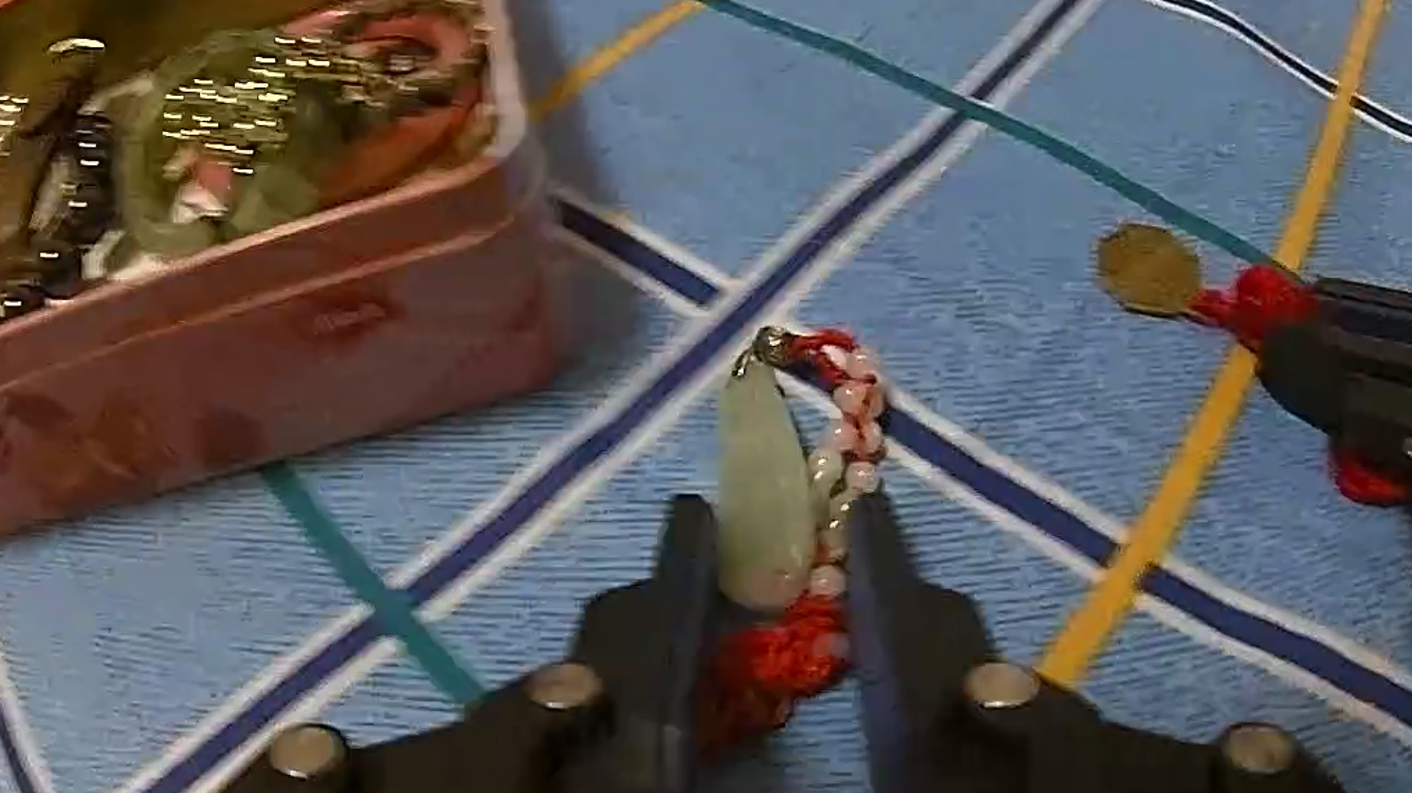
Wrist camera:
The pale jade pendant is how far from the camera, in m? A rough figure will do. Return JSON.
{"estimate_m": 0.12}
is the pale jade pendant thinner than 0.03 m across
Return JSON.
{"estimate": true}
What's the distance to the blue checked cloth from the camera position, in m? A rough figure will do. Return JSON.
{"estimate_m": 0.10}
